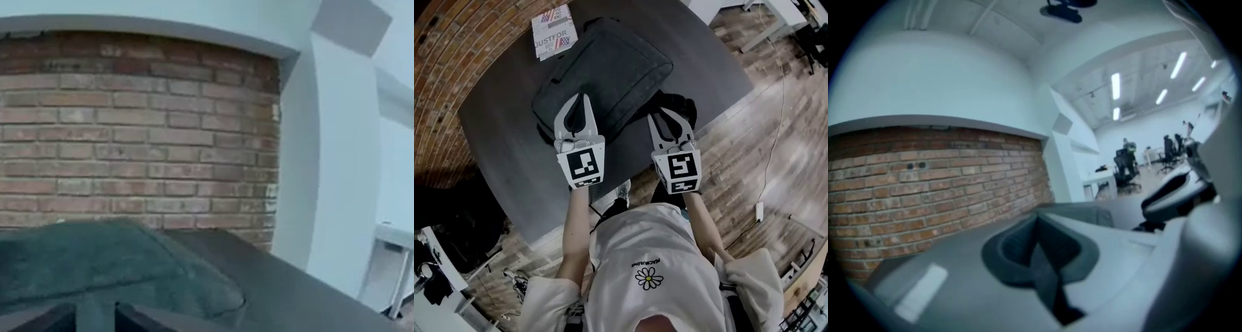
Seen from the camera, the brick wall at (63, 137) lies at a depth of 64.7 cm.
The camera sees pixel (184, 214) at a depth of 83.8 cm.
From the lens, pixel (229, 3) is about 78.0 cm away.
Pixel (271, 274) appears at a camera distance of 54.4 cm.
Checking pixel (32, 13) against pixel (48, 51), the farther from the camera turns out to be pixel (48, 51).
